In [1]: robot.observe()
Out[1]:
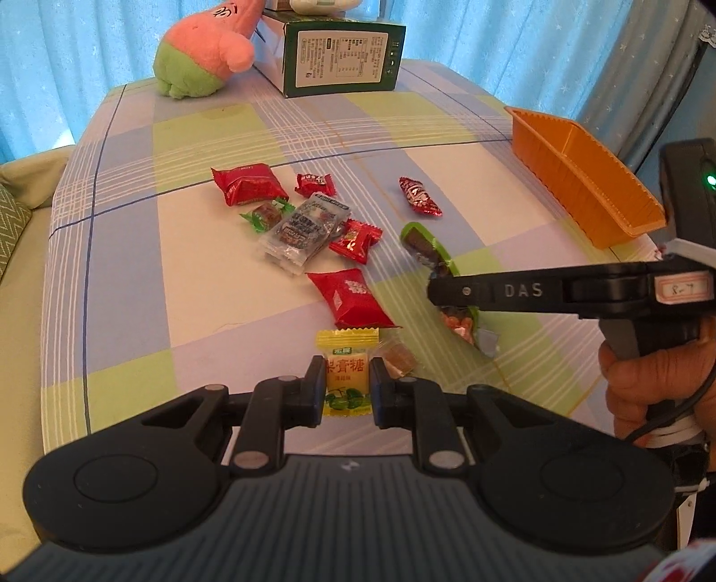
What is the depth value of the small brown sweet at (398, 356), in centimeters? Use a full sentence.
Seen from the camera, the small brown sweet at (398, 356) lies at a depth of 22.0 centimetres.
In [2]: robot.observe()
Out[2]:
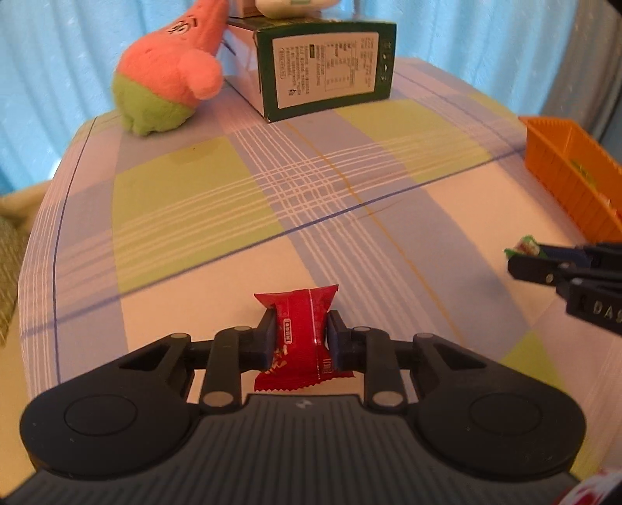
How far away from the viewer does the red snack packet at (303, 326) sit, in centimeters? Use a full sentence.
The estimated depth of the red snack packet at (303, 326) from the camera is 13.9 centimetres.
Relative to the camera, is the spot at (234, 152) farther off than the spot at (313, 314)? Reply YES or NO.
YES.
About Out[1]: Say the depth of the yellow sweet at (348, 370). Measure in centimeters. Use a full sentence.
The distance from the camera to the yellow sweet at (348, 370) is 14.1 centimetres.
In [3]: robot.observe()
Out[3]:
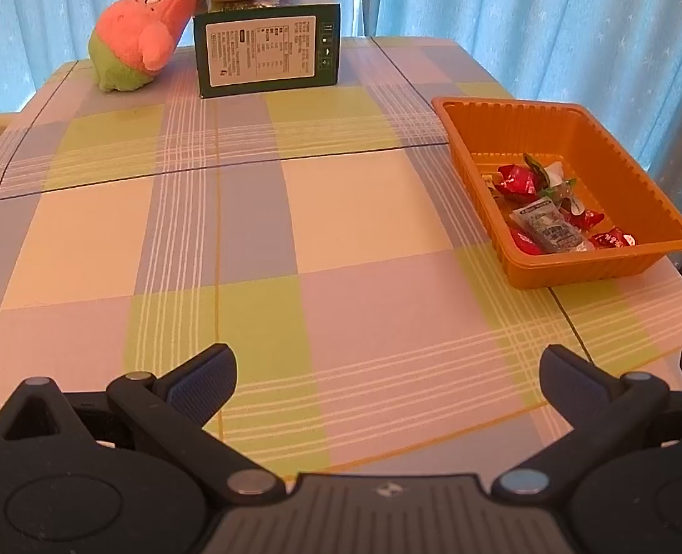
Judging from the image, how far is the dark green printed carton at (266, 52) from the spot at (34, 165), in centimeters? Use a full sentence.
From the dark green printed carton at (266, 52) to the spot at (34, 165) it is 35.6 centimetres.
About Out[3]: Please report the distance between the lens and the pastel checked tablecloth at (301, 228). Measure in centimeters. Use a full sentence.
The distance between the camera and the pastel checked tablecloth at (301, 228) comes out to 44.4 centimetres.
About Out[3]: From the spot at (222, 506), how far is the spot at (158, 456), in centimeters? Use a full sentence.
The real-world distance between the spot at (222, 506) and the spot at (158, 456) is approximately 2.2 centimetres.
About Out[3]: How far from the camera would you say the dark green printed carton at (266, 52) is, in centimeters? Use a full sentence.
The estimated depth of the dark green printed carton at (266, 52) from the camera is 58.9 centimetres.
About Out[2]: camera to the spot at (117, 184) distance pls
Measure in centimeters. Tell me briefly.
The spot at (117, 184) is at a depth of 28.2 centimetres.
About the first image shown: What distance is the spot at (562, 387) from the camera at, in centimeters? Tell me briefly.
The depth at the spot at (562, 387) is 23.1 centimetres.
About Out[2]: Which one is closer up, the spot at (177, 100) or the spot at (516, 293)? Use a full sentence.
Measured from the camera, the closer of the spot at (177, 100) and the spot at (516, 293) is the spot at (516, 293).
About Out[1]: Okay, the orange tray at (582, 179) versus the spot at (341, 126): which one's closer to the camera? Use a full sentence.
When the orange tray at (582, 179) and the spot at (341, 126) are compared by distance to the camera, the closer is the orange tray at (582, 179).
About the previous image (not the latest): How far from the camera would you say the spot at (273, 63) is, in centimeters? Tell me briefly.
The depth of the spot at (273, 63) is 28.9 centimetres.
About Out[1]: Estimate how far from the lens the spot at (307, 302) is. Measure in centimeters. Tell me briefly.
The spot at (307, 302) is at a depth of 25.0 centimetres.
